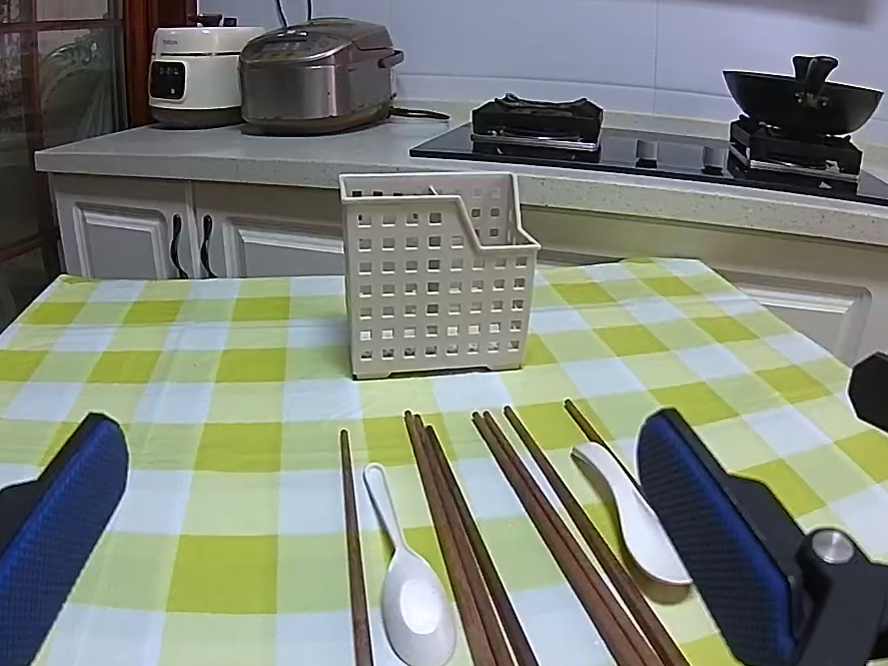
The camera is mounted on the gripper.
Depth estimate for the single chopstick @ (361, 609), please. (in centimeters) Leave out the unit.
26.7
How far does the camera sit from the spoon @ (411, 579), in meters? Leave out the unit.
0.265
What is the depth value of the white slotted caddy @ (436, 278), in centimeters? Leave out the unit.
46.1
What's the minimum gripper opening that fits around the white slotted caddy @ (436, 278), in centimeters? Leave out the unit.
14.6
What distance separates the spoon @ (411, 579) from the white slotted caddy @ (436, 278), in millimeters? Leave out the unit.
239
